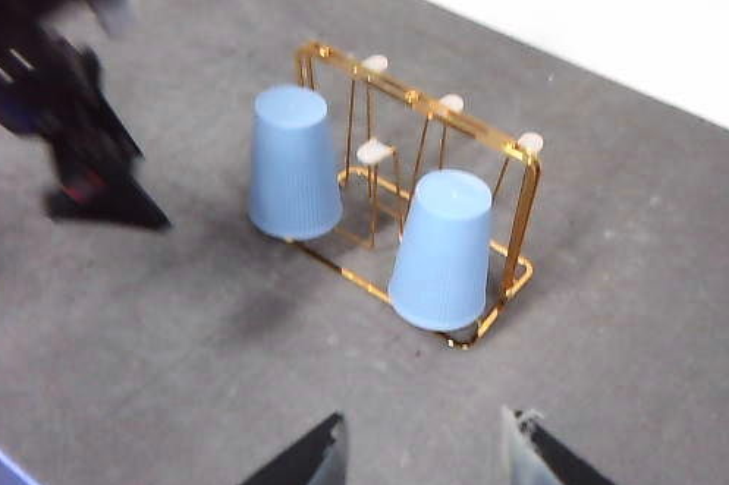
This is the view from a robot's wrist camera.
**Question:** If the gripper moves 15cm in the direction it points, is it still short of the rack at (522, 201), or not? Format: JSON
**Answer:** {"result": true}

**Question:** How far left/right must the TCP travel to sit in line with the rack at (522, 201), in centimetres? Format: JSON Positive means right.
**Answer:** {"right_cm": 6.5}

